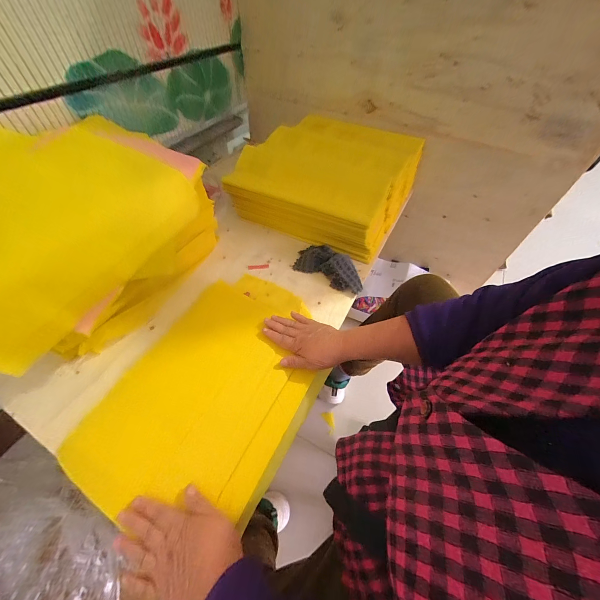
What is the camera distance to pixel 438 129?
717mm

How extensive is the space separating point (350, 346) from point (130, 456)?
1.140ft

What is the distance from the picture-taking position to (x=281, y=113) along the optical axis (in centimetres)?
91.7

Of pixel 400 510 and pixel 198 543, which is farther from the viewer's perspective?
pixel 198 543

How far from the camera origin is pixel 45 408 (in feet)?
1.32

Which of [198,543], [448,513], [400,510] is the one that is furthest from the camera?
[198,543]

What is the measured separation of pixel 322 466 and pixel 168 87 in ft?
3.56

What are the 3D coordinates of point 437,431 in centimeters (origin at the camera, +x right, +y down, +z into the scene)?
(10.5, 10.1, 19.7)

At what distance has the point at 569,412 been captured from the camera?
15.3 cm

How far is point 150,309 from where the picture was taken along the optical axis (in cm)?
51.0

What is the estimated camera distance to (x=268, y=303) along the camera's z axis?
0.53 m

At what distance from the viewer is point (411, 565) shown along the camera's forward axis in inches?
7.00

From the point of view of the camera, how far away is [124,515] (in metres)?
0.32

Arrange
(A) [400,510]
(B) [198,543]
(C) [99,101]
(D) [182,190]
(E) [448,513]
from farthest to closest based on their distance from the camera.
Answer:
(C) [99,101], (D) [182,190], (B) [198,543], (A) [400,510], (E) [448,513]

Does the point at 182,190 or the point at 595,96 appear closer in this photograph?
the point at 182,190

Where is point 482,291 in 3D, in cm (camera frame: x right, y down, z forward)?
(23.4, -1.1, 33.1)

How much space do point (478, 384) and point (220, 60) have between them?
1028mm

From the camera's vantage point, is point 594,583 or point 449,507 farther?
point 449,507

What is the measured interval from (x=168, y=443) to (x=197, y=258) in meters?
0.36

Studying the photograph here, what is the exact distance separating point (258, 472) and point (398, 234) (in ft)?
2.90

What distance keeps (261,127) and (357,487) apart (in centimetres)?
115.7

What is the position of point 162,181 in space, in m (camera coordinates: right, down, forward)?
(-0.224, -0.195, 0.421)

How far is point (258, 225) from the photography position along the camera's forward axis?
0.68 meters
